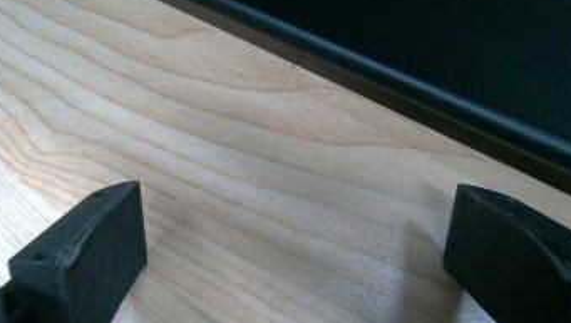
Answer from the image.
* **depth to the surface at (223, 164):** 13.6 cm
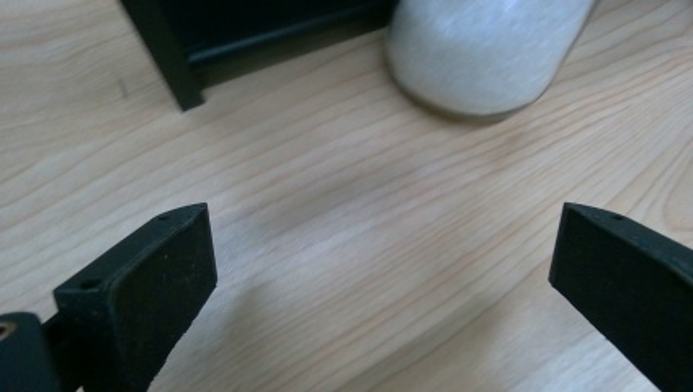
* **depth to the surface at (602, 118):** 18.6 cm
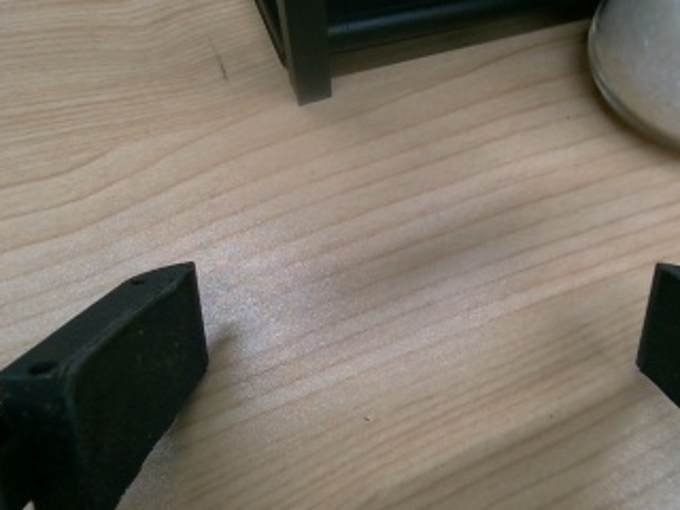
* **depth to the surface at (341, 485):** 11.7 cm
